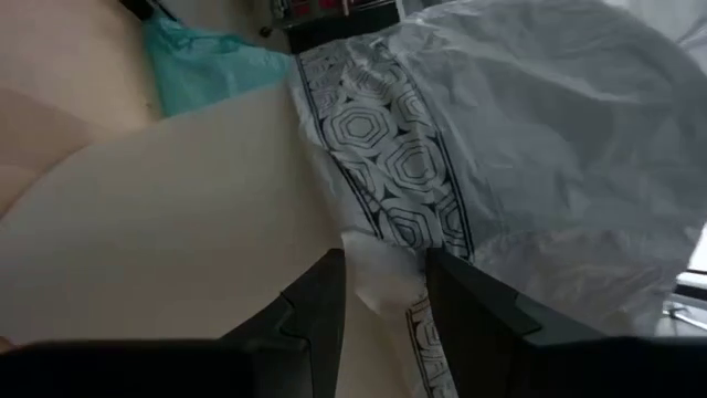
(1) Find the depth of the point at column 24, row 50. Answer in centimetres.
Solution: 20.7 centimetres
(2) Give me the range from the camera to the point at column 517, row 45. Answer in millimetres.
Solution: 148 millimetres
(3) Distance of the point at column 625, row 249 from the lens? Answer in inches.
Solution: 4.8 inches
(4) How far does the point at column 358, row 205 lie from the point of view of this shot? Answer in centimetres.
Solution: 12.1 centimetres
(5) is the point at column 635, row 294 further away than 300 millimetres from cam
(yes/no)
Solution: no
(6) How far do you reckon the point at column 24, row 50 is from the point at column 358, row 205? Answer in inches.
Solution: 9.1 inches
